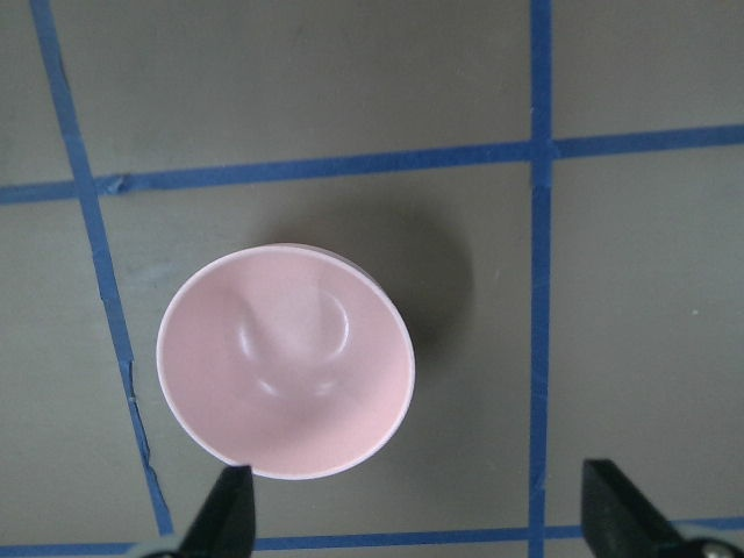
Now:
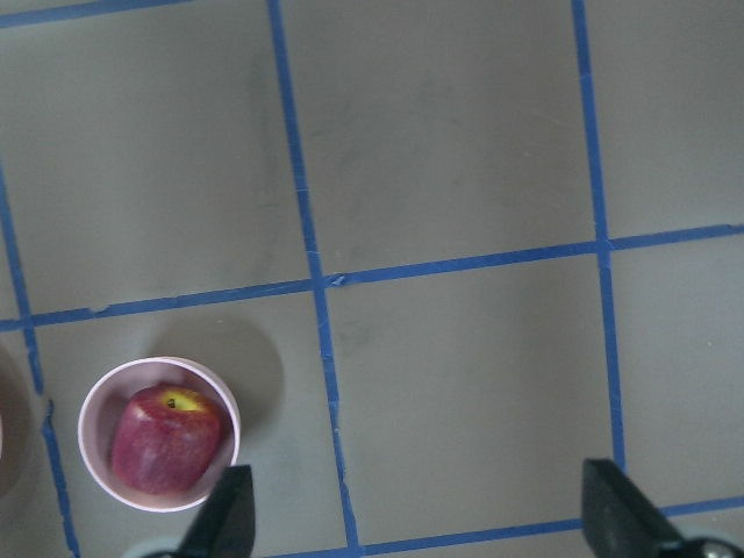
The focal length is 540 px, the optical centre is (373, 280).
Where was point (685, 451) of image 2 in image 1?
[632, 459]
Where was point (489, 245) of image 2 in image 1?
[355, 140]
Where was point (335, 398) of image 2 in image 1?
[126, 356]
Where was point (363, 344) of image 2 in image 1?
[161, 283]
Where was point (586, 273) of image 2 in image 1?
[510, 194]
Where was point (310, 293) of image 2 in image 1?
[76, 202]
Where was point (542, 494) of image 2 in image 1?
[423, 499]
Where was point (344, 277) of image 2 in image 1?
[124, 180]
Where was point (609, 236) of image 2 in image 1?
[554, 133]
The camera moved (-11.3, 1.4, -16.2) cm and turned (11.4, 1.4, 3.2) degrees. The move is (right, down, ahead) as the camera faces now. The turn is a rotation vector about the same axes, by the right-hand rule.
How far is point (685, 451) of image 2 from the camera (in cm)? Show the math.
Same point in image 1: (632, 459)
Lens distortion: small
Corrected for the turn = (632, 459) rotated by (-11.4, -1.4, -3.2) degrees = (652, 569)
Disparity in y = 569 - 451 = 118 px
Pixels from centre = 569 - 280 = 289 px
Depth = (focal length × move down - pixels from centre × move ahead) / disparity = (540 × 1.4 - 289 × (-16.2)) / 118 = (756 - (-4681.8)) / 118 = 5437.8 / 118 = 46.1 cm
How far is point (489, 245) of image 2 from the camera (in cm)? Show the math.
Same point in image 1: (355, 140)
Lens distortion: small
Corrected for the turn = (355, 140) rotated by (-11.4, -1.4, -3.2) degrees = (338, 252)
Disparity in x = 338 - 489 = -151 px
Pixels from centre = 338 - 373 = -35 px
Depth = (focal length × move right - pixels from centre × move ahead) / disparity = (540 × (-11.3) - (-35) × (-16.2)) / (-151) = (-6102 - 567) / (-151) = -6669 / (-151) = 44.2 cm
